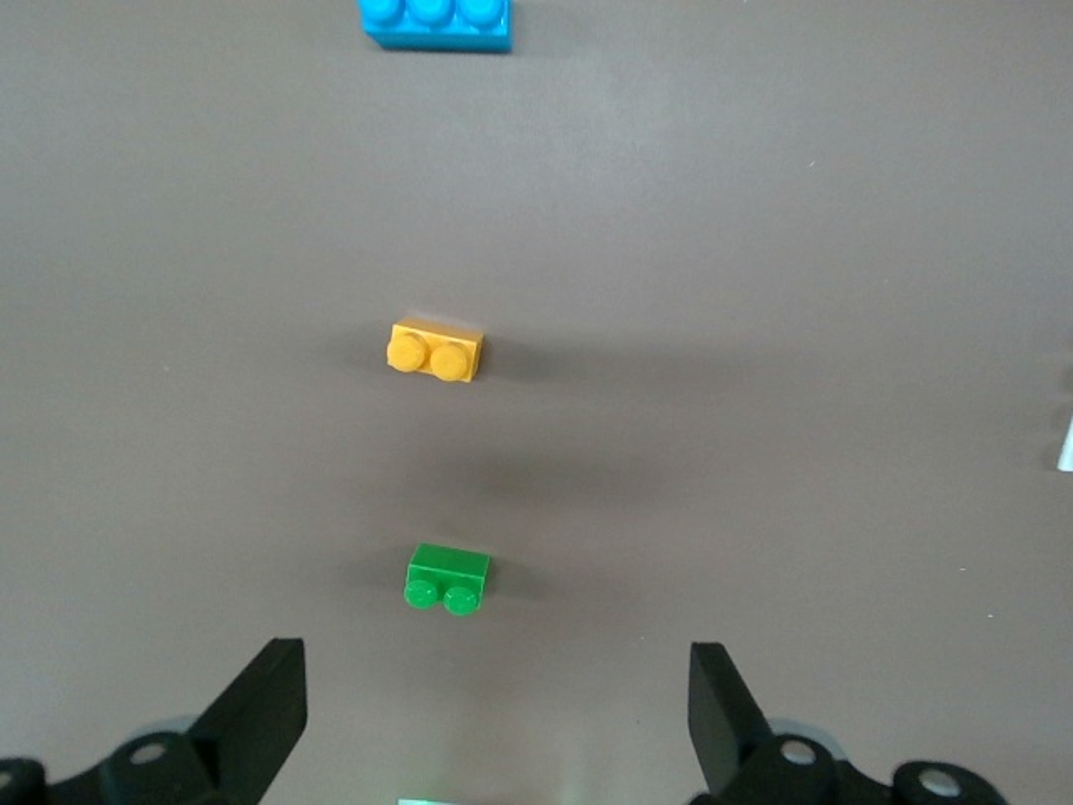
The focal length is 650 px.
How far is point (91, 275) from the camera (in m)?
0.506
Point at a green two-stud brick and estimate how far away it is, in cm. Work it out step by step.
Pixel: (445, 574)
Opposite edges: (407, 572), (483, 587)
Span in the image = √((483 − 407)² + (587 − 572)²) = 77 px
Physical span ≈ 6.3 cm
Depth = focal length × physical span ÷ span in the image = 650 × 6.3 ÷ 77 = 53.2 cm
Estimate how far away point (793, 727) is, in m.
0.605
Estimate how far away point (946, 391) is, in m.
0.508
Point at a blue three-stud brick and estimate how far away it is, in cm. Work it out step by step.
Pixel: (393, 29)
Opposite edges: (364, 25), (510, 25)
Span in the image = 510 − 364 = 146 px
Physical span ≈ 9.4 cm
Depth = focal length × physical span ÷ span in the image = 650 × 9.4 ÷ 146 = 41.8 cm
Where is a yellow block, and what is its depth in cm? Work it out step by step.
Pixel: (441, 351)
Opposite edges: (390, 341), (479, 359)
Span in the image = √((479 − 390)² + (359 − 341)²) = 91 px
Physical span ≈ 6.5 cm
Depth = focal length × physical span ÷ span in the image = 650 × 6.5 ÷ 91 = 46.4 cm
